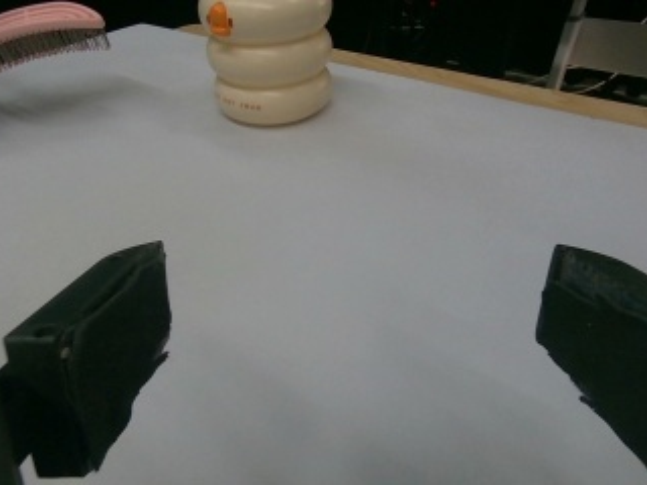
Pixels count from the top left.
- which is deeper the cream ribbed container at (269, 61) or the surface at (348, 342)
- the cream ribbed container at (269, 61)
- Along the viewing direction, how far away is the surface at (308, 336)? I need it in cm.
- 19.9cm
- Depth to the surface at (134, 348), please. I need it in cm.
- 7.5cm
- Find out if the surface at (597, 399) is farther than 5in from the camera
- no
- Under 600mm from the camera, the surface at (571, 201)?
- yes
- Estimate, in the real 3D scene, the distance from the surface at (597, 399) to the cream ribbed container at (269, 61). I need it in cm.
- 30.5cm
